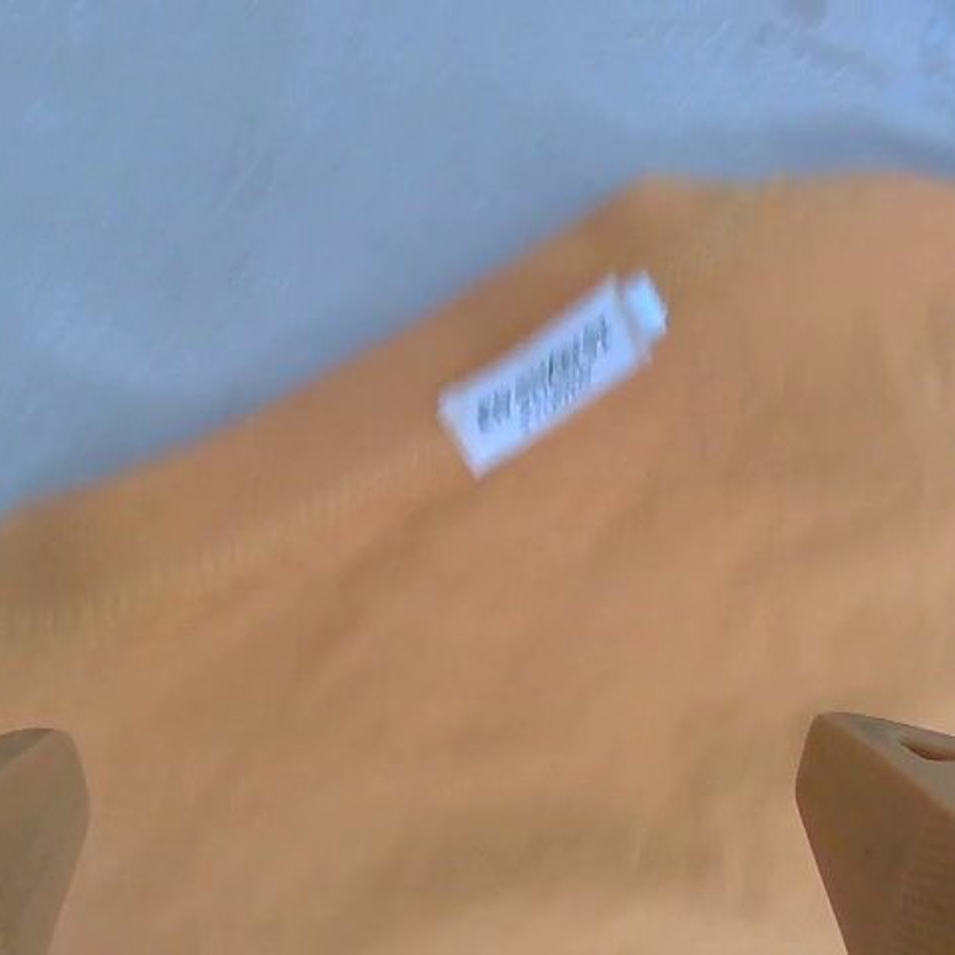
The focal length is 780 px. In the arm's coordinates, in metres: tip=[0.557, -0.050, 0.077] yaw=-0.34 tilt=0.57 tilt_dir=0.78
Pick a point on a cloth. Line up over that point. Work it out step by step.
Cloth: at (388, 701)
Going straight down, the gripper lands at: (359, 671)
Gap right in the picture ≈ 0.005 m
Gap up in the picture ≈ -0.006 m
Picture right, in the arm's axes = (cos(yaw), sin(yaw)) = (cos(-0.34), sin(-0.34)) = (0.943, -0.333)
Picture up, in the arm's axes = (-sin(yaw), cos(yaw)) = (0.333, 0.943)
Move = gap right × picture right + gap up × picture up = 0.005 × (0.943, -0.333) + (-0.006) × (0.333, 0.943) = (0.003, -0.007) m
Target = tip + move = (0.557, -0.050) + (0.003, -0.007) = (0.560, -0.057) m
Distance to move = √(0.003² + (-0.007)²) = 0.008 m
Lined up to begin with (within 0.02 m)? 0.008 < 0.02, so yes
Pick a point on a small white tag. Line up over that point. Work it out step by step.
Small white tag: at (575, 359)
Going straight down, the gripper lands at: (359, 671)
Gap right in the picture ≈ 0.043 m
Gap up in the picture ≈ 0.060 m
Picture right, in the arm's axes = (cos(yaw), sin(yaw)) = (cos(-0.34), sin(-0.34)) = (0.943, -0.333)
Picture up, in the arm's axes = (-sin(yaw), cos(yaw)) = (0.333, 0.943)
Move = gap right × picture right + gap up × picture up = 0.043 × (0.943, -0.333) + 0.060 × (0.333, 0.943) = (0.061, 0.042) m
Target = tip + move = (0.557, -0.050) + (0.061, 0.042) = (0.618, -0.008) m
Distance to move = √(0.061² + 0.042²) = 0.074 m
Lined up to begin with (within 0.02 m)? 0.074 ≥ 0.02, so no
